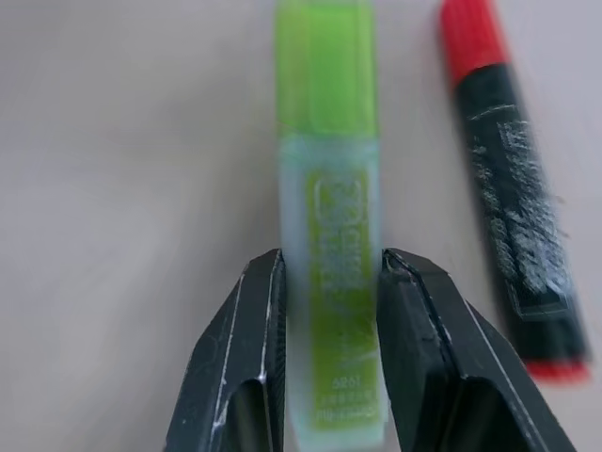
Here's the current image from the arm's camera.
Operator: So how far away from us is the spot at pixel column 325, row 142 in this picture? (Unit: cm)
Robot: About 8 cm from the camera.
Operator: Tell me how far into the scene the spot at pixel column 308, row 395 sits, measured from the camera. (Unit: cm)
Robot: Maybe 9 cm.
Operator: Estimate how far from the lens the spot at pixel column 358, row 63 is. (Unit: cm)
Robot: About 9 cm from the camera.
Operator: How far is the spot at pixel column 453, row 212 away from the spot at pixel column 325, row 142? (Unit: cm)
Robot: About 5 cm apart.
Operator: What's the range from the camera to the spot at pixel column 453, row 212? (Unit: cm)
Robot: The depth is 11 cm.
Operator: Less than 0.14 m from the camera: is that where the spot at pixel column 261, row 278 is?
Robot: yep
